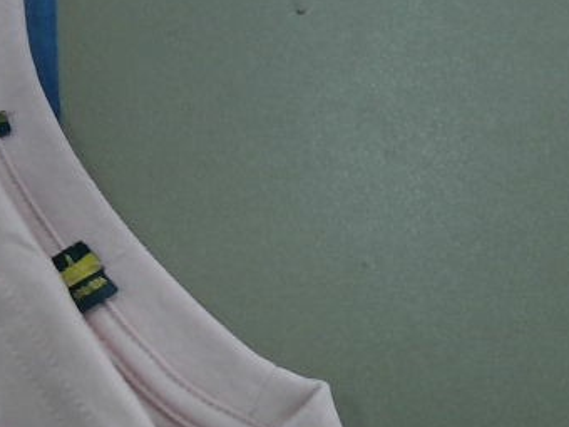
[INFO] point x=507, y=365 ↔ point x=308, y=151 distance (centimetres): 7
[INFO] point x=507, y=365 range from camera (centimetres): 19
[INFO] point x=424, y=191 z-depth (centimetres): 21
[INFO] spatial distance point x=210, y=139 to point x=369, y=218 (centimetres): 5
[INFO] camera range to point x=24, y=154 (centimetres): 20
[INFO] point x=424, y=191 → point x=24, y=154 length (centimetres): 10
